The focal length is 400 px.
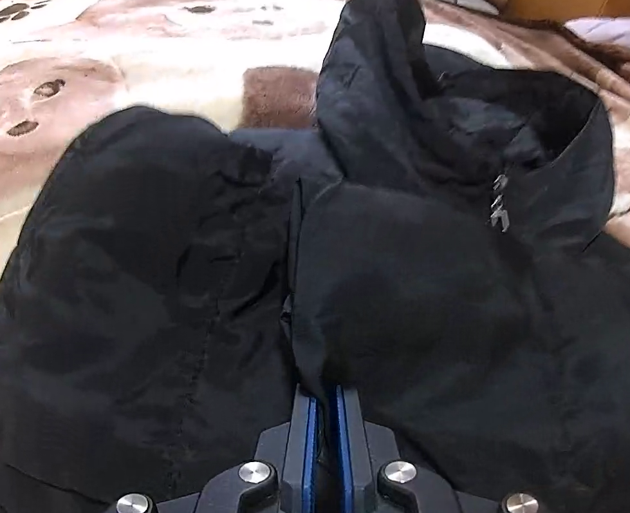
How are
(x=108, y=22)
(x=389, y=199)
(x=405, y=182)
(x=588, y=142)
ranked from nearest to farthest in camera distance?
(x=389, y=199) < (x=405, y=182) < (x=588, y=142) < (x=108, y=22)

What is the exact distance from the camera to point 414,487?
0.217 feet

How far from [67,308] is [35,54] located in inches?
17.05

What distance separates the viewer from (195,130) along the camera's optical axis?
0.523ft

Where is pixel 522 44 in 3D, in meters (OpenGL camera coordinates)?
(0.487, 0.521, -0.758)

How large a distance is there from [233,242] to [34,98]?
314 mm

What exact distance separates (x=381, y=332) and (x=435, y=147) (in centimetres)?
17.2

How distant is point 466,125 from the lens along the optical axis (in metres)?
0.31

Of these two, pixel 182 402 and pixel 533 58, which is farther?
pixel 533 58

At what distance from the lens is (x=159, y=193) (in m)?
0.15

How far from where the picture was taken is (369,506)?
0.07 metres

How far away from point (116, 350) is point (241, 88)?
0.27m

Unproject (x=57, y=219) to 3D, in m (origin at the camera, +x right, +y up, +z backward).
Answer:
(-0.107, 0.017, -0.140)

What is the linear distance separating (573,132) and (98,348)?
390mm

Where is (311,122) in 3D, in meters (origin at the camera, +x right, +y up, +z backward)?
(-0.003, 0.110, -0.312)

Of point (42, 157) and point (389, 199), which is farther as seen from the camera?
point (42, 157)

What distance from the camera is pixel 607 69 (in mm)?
657

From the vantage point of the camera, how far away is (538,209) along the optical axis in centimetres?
25.2

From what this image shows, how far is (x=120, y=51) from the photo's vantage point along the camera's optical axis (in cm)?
37.3

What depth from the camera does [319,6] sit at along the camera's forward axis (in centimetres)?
60.2

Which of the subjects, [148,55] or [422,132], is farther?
[148,55]

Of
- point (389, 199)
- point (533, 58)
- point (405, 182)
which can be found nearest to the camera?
point (389, 199)

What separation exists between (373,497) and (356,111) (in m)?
0.23
